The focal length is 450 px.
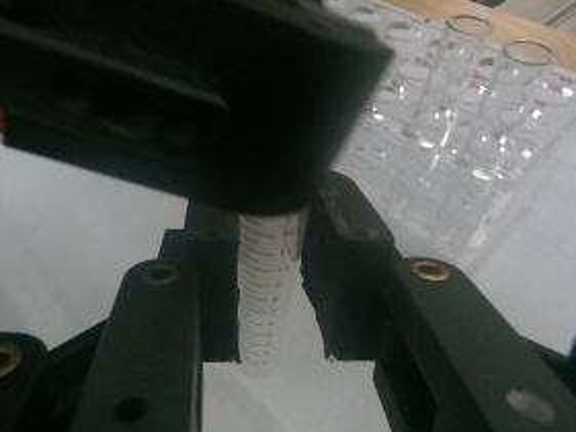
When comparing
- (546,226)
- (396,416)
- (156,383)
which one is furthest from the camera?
(546,226)

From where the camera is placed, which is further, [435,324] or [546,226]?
[546,226]

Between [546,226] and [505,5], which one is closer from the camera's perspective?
[546,226]

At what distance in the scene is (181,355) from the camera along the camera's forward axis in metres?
0.061

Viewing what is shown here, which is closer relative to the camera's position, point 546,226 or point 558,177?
point 546,226

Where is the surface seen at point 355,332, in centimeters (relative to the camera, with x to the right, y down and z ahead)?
(1.4, 2.4, 9.5)

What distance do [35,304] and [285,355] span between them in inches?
4.54

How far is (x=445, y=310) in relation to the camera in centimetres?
7.4

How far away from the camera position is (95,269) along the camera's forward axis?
207 millimetres

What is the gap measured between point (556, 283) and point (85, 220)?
0.231 m

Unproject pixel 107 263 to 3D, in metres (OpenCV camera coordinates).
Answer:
(-0.088, 0.023, 0.209)

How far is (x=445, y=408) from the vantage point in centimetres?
6.5

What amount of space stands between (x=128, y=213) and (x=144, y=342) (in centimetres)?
18.1

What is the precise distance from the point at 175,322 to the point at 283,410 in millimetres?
122

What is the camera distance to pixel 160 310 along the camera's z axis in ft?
0.228

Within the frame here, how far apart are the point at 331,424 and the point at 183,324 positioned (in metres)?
0.125

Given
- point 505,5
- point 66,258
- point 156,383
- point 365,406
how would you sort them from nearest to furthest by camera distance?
point 156,383 < point 365,406 < point 66,258 < point 505,5

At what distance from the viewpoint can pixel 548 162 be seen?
0.894 ft

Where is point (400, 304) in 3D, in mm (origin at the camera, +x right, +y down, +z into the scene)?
(19, 15, 80)

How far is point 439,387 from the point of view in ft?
0.218

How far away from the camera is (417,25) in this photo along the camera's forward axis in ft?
0.756

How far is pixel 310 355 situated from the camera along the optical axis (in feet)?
0.617

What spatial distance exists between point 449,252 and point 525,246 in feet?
0.173
